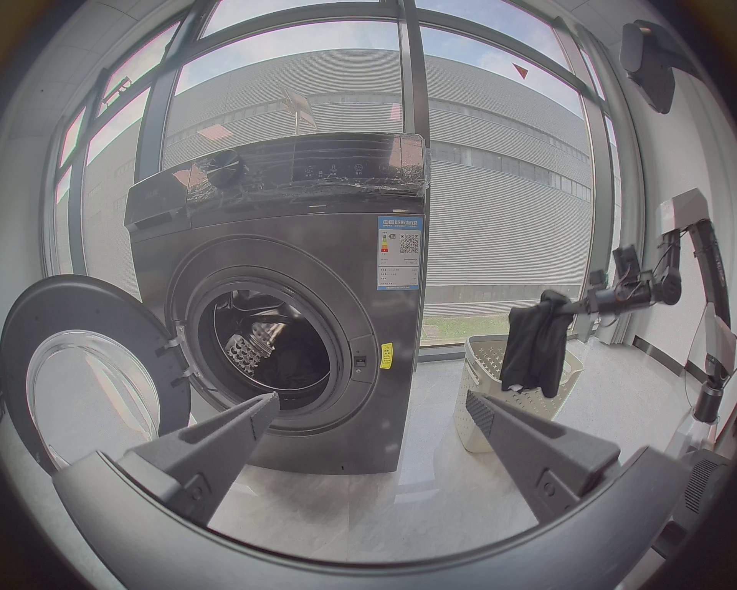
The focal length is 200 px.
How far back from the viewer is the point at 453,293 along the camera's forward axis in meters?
1.025

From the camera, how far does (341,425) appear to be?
0.401 m

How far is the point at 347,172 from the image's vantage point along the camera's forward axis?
243mm

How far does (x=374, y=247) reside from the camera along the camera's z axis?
284mm

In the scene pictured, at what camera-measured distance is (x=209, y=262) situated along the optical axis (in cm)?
28.4

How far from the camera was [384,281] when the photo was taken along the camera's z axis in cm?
30.1

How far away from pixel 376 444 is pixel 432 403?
0.450 meters

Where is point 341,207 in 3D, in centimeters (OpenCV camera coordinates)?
(-3.9, -12.1, 26.2)

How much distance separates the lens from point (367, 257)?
0.288m

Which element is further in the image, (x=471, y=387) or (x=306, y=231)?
(x=471, y=387)

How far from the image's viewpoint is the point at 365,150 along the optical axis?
239 mm

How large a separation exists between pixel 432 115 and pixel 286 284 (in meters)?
1.012

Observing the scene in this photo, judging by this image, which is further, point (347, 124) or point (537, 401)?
point (347, 124)

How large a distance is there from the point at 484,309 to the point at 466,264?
1.048 ft

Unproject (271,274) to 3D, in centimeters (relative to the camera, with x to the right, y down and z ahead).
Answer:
(-15.7, -3.2, 30.0)

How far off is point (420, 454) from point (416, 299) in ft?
1.961

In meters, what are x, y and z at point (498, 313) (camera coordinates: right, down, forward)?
(0.792, 0.116, 1.081)

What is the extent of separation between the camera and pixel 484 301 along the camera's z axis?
104.9 centimetres

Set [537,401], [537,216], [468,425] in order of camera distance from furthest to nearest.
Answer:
[537,216], [468,425], [537,401]

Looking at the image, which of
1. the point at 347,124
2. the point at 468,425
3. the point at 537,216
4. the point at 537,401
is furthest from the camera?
the point at 537,216

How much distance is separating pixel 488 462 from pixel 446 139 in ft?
4.354

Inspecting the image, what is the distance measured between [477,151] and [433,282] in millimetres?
710

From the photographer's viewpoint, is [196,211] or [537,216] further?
[537,216]
